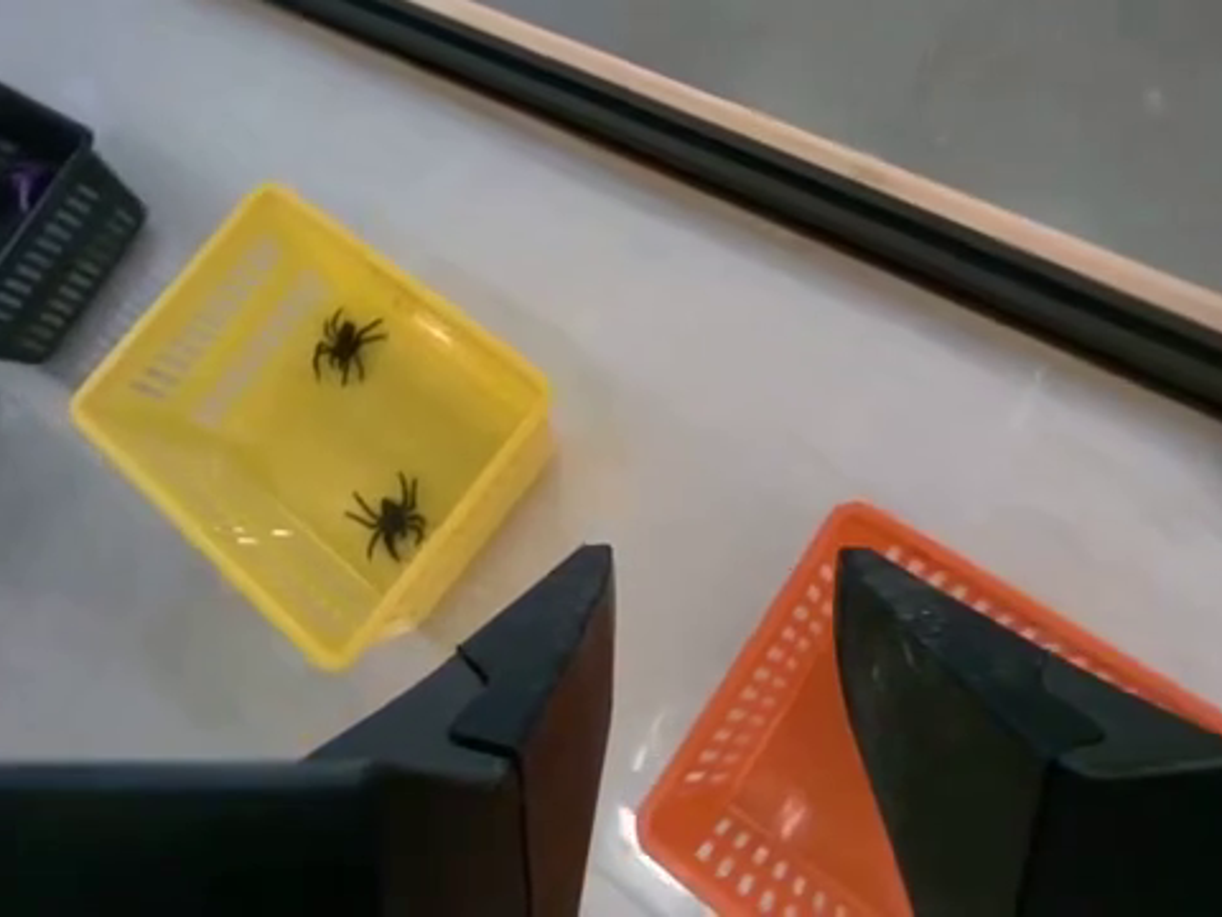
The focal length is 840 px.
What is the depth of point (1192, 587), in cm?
26.7
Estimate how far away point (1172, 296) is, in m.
0.283
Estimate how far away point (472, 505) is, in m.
0.256
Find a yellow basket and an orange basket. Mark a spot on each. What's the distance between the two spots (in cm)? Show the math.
Yellow basket: at (238, 383), depth ≈ 33.7 cm
Orange basket: at (805, 770), depth ≈ 26.9 cm
Difference in the image plane ≈ 25.4 cm
Depth difference = 33.7 - 26.9 = 6.8 cm
Distance = sqrt(difference in the image plane^2 + depth difference^2) = sqrt(25.4^2 + 6.8^2) = 26.3 cm
